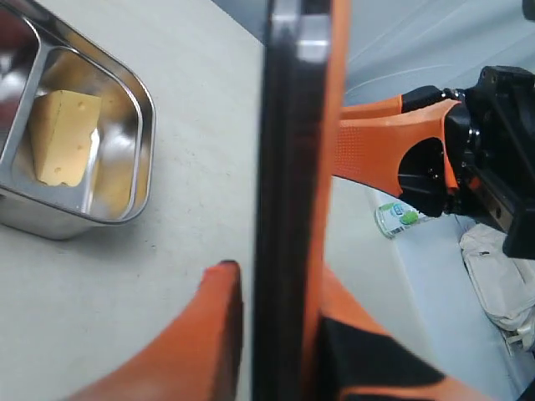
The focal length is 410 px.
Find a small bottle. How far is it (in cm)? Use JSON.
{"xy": [397, 218], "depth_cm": 91.6}
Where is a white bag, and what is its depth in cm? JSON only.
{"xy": [501, 275], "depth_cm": 131.4}
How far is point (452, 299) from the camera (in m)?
1.154
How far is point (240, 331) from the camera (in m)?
0.097
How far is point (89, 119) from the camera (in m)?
0.325
